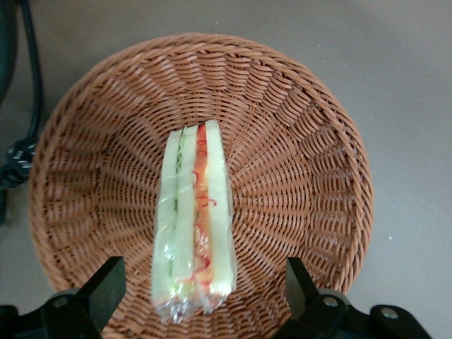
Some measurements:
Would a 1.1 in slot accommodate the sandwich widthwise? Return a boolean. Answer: False
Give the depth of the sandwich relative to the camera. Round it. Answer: 7 in.
